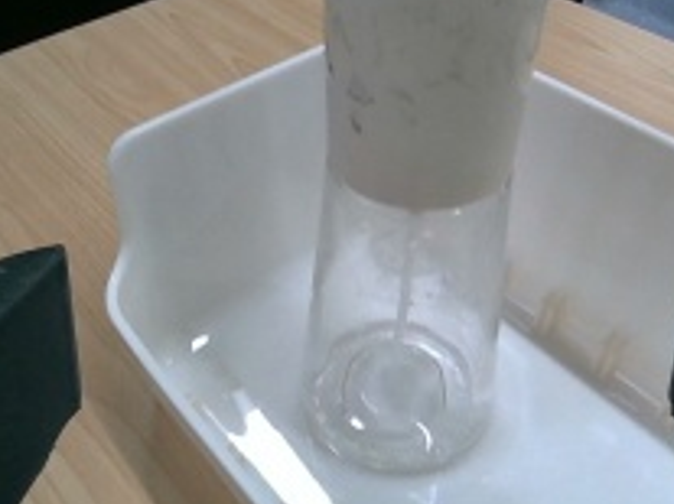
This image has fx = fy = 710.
> Is the bottle at <434, 157> or the white tray at <662, 199> the nearer one? Return JSON.
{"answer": "bottle"}
> ok so pixel <89, 177> and pixel <363, 258>, which one is further away from the camera in this shot
Return JSON.
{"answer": "pixel <89, 177>"}
> Depth to pixel <239, 437>, please. Give it in mm. Return JSON.
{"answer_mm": 234}
> Estimate how far from the lens pixel <545, 294> is. Give it in mm. Return JSON.
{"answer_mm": 258}
